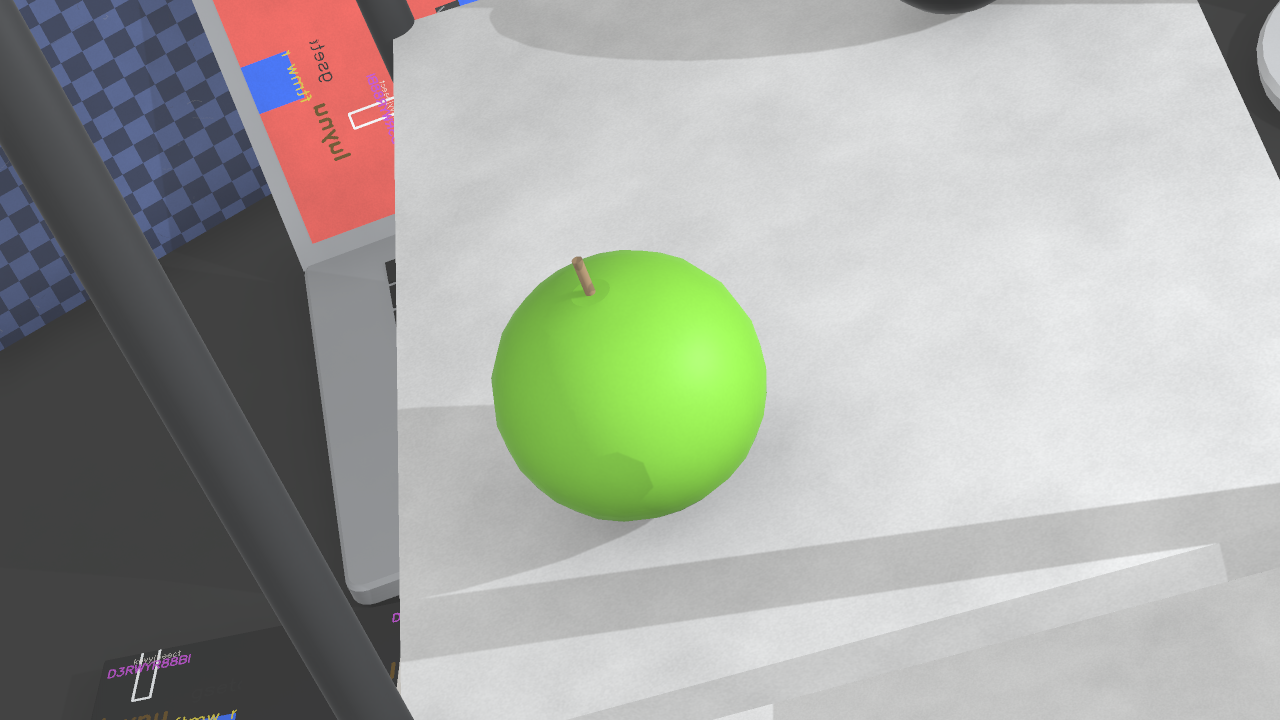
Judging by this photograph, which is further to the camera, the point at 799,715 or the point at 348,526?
the point at 348,526

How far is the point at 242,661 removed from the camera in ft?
3.39

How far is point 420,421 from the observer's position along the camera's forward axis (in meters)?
0.68

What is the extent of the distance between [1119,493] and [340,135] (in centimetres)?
68.0

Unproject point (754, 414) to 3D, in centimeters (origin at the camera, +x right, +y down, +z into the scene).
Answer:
(2.7, 1.3, 60.2)

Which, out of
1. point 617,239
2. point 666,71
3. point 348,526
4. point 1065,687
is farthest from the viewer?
point 348,526

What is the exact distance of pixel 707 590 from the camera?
1.967 feet

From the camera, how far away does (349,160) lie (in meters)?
1.21

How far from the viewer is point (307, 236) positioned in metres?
1.21

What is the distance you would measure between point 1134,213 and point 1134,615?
0.29 meters

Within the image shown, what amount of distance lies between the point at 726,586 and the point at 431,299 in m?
0.15

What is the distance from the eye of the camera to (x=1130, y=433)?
596mm

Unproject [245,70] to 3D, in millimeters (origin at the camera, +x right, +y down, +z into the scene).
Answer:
(-183, -134, 1192)

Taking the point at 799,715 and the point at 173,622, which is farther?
the point at 173,622

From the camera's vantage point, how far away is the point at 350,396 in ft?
3.73

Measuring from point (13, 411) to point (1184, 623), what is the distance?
590 mm

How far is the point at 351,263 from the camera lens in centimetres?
120.9

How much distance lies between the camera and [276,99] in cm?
119.6

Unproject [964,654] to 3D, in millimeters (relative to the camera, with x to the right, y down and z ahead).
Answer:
(116, 105, 920)

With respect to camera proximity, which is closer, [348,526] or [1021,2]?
[1021,2]

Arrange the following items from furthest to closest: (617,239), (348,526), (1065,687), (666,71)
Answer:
(348,526), (1065,687), (666,71), (617,239)

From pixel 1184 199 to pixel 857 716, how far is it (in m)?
0.32

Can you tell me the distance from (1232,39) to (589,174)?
0.51 m
